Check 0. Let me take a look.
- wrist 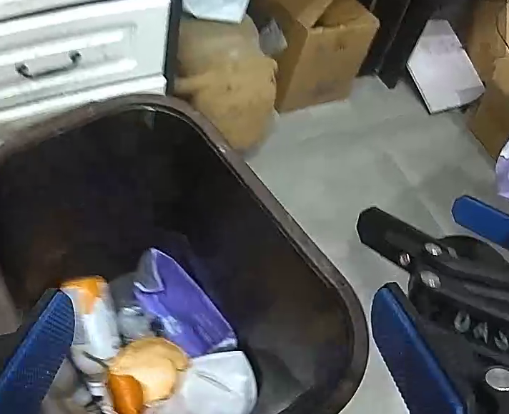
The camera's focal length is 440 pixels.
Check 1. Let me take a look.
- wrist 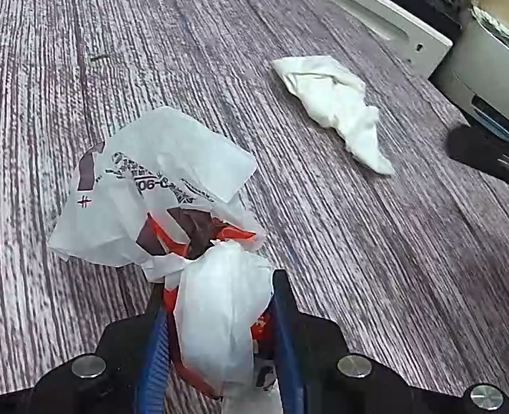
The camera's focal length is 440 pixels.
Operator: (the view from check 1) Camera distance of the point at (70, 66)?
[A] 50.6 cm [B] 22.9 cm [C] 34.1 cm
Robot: B
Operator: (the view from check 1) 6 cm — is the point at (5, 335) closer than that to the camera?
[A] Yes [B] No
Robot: B
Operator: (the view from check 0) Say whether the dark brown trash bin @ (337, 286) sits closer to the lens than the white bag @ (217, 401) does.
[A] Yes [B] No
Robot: A
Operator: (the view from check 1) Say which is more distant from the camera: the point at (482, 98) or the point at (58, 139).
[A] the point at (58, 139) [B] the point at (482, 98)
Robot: B
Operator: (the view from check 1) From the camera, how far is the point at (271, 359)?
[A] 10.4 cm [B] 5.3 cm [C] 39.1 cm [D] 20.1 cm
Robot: A
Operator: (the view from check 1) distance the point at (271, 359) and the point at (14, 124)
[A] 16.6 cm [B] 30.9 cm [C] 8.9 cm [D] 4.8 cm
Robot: A
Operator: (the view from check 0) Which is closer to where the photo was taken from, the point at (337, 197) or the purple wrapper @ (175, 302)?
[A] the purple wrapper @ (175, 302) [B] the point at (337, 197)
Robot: A
